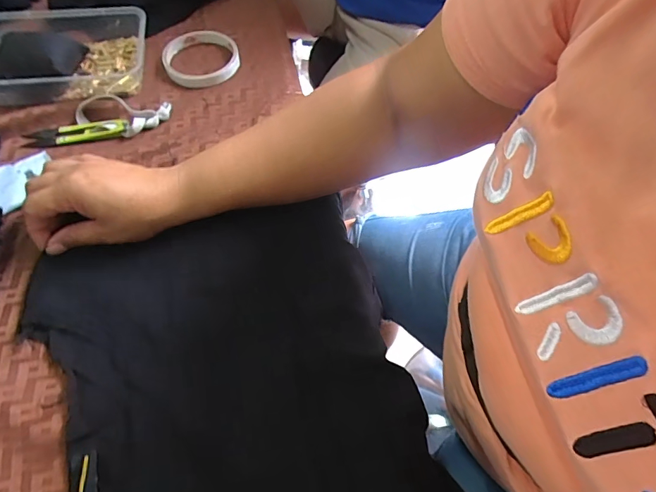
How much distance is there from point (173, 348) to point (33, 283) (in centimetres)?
12.9

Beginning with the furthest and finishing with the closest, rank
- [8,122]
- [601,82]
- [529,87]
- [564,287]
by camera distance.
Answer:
1. [8,122]
2. [529,87]
3. [564,287]
4. [601,82]

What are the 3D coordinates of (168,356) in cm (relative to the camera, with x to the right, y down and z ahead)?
(-11.7, 8.1, 29.1)

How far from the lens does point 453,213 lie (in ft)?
1.792

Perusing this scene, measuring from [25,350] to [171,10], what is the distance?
49.3cm

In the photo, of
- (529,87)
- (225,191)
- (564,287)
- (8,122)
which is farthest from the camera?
(8,122)

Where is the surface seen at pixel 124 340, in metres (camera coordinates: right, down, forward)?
(-0.150, 0.070, 0.293)

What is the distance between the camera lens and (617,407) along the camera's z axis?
0.162m

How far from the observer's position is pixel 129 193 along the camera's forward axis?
30.3 centimetres

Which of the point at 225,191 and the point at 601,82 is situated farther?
the point at 225,191

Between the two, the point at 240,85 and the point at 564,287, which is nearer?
the point at 564,287

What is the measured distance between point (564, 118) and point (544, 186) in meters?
0.030

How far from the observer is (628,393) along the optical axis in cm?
15.9

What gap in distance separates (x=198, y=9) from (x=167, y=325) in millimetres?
467

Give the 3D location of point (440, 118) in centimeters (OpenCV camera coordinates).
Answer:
(7.9, -9.1, 28.2)

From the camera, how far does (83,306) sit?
0.304 meters

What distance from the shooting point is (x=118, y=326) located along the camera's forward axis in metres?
0.298

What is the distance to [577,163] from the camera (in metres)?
0.174

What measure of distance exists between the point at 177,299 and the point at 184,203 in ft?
0.248

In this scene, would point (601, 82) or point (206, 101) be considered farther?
point (206, 101)

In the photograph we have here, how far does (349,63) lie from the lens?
2.320ft

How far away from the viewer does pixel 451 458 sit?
42.4 centimetres

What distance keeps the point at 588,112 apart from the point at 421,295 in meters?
0.350
